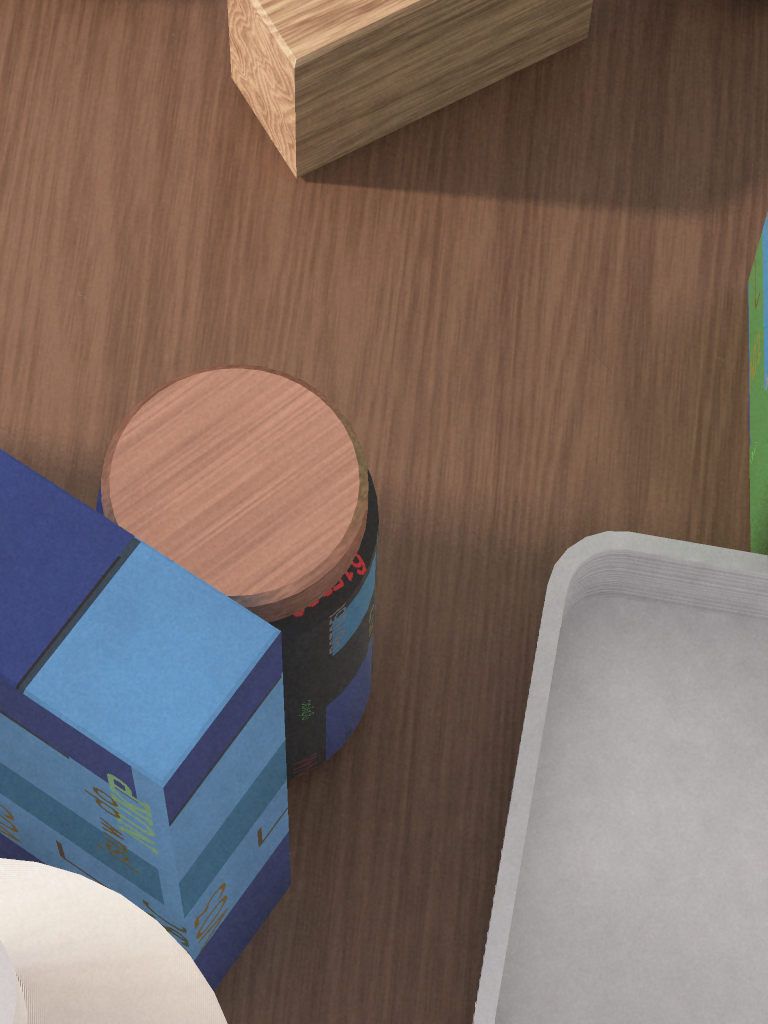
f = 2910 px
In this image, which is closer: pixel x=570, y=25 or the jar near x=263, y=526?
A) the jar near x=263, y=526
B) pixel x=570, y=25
A)
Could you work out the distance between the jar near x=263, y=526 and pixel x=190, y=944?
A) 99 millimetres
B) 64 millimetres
A)
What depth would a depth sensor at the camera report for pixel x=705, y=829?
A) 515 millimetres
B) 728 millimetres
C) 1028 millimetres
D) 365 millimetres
B)
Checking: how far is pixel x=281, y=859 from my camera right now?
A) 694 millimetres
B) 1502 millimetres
A)
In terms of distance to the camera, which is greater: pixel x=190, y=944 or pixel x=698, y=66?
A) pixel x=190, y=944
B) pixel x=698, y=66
B)
